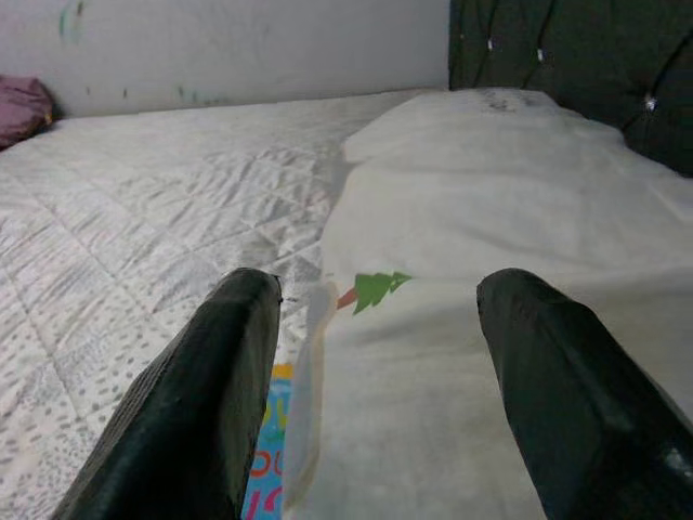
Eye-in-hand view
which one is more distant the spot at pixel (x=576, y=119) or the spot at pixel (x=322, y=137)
the spot at pixel (x=322, y=137)
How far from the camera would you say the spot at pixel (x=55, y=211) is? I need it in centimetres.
about 76.1 cm
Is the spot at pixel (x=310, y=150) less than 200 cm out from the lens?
yes
